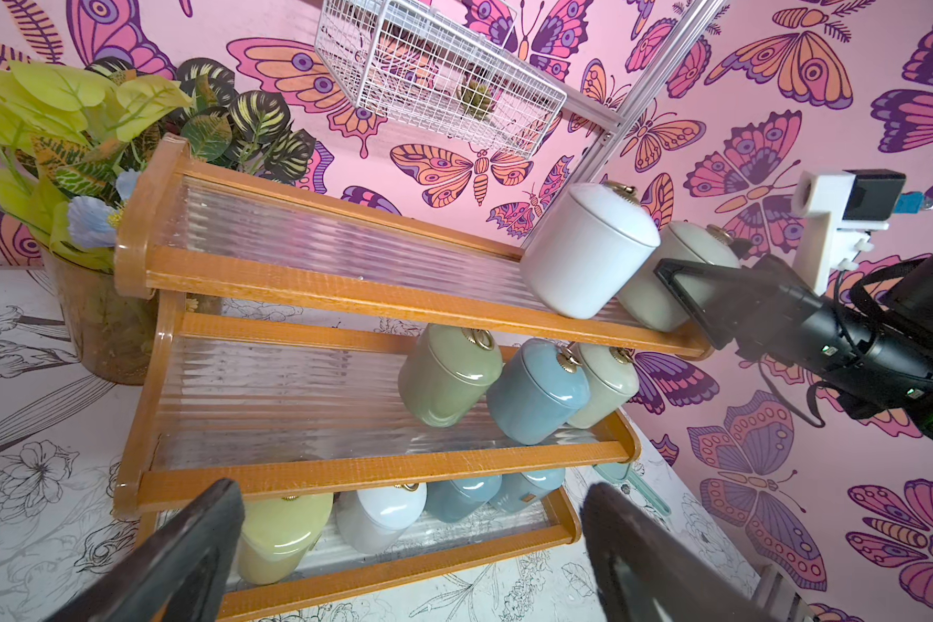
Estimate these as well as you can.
What about the cream canister at (640, 303), within 70 centimetres of the jaw tips? Answer yes or no.
Yes
how far forward must the claw go to be level with the bottom tier at (390, 573)
13.9 centimetres
Gripper needs to go left or right to reach the bottom tier at (390, 573)?
Left
To point my fingers straight at the bottom tier at (390, 573), up or down in my image?
Down
